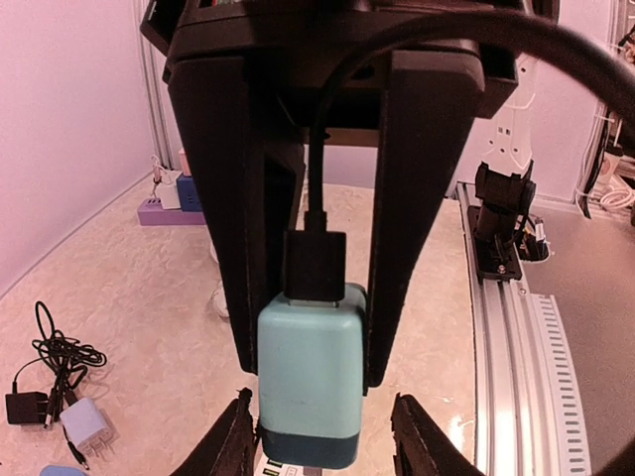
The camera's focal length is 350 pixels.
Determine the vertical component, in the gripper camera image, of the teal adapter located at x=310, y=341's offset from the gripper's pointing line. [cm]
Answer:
up: 3.4 cm
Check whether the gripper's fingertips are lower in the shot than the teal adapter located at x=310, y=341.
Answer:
yes
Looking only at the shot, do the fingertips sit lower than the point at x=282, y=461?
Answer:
no
